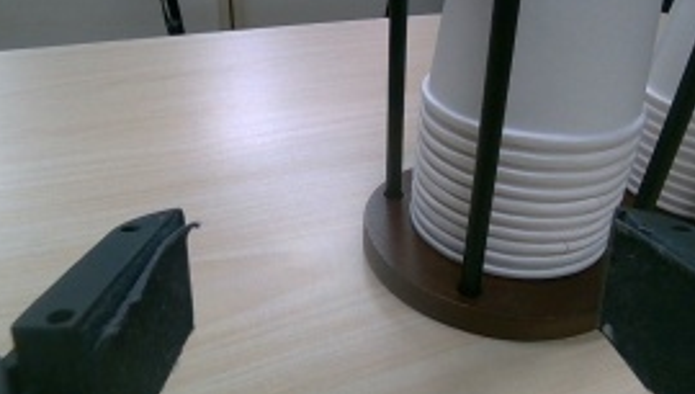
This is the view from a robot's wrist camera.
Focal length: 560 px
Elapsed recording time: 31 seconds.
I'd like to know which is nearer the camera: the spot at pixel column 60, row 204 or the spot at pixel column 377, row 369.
The spot at pixel column 377, row 369.
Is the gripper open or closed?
The gripper is open, with its two jaws held apart.
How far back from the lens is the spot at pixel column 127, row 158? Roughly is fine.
Approx. 0.29 meters.
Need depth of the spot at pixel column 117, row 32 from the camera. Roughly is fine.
Approx. 1.47 meters.
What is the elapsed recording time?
The elapsed recording time is 31 seconds.
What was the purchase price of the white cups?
The photo cannot show that.
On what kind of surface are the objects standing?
The objects are standing on a light table with a wood-grain finish.
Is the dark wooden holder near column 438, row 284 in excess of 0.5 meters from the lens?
No.
